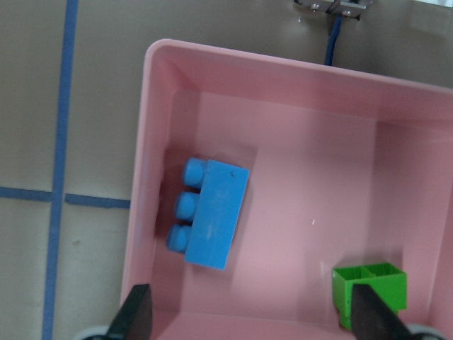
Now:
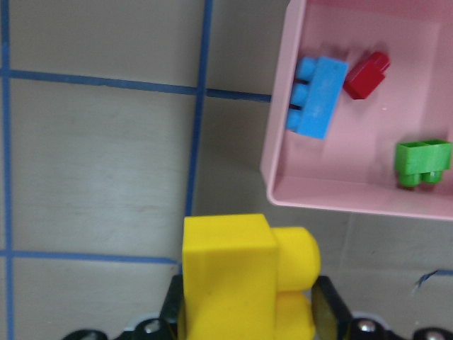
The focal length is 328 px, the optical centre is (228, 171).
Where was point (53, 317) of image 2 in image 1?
out of view
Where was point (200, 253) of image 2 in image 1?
out of view
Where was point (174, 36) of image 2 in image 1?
[22, 127]
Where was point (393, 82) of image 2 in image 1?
[323, 187]
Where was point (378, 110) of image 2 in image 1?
[305, 224]
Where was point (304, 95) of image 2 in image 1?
[193, 208]
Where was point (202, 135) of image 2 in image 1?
[59, 257]
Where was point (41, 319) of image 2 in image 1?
out of view
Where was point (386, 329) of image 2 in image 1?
on the gripper
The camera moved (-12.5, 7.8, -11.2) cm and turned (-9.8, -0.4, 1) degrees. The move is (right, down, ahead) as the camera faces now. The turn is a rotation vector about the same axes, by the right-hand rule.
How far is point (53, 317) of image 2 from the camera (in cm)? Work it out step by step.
Same point in image 1: out of view, so can't triangulate
Depth ≈ 47.9 cm
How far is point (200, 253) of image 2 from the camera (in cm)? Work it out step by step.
Same point in image 1: out of view, so can't triangulate
Depth ≈ 12.6 cm
